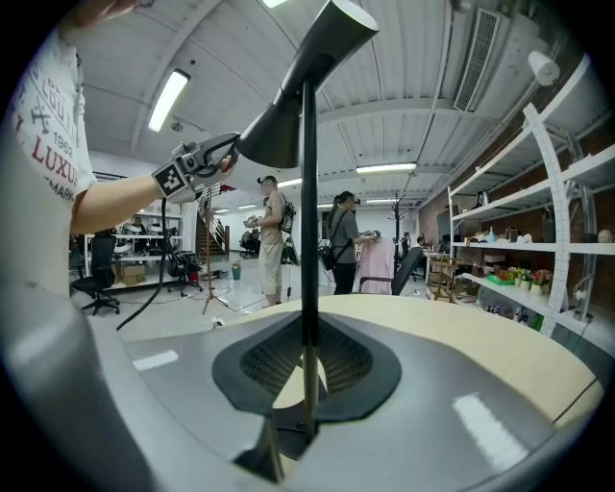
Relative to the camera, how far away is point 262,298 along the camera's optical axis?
2422 mm

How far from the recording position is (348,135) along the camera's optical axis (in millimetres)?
2261

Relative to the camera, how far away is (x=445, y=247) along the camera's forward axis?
2.913 m

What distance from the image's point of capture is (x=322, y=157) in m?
3.083

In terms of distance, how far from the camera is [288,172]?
3.811 meters

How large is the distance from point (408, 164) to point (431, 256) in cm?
228.3

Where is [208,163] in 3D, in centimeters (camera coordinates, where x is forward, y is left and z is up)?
(25.9, 22.8, 17.8)

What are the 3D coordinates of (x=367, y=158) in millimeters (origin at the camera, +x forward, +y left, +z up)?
(2947, -1330, 1985)

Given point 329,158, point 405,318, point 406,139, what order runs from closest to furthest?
point 405,318 < point 406,139 < point 329,158

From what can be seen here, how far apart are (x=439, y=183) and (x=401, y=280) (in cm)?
456.5

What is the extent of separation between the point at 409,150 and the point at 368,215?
2.842m

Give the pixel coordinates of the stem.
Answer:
(307,210)

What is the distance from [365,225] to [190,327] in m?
5.383

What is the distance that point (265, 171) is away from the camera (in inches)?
146.07

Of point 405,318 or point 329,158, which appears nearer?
point 405,318

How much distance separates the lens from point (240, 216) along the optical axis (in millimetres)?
5195

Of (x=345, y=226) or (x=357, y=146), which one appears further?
(x=357, y=146)

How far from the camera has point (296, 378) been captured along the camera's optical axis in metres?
0.241
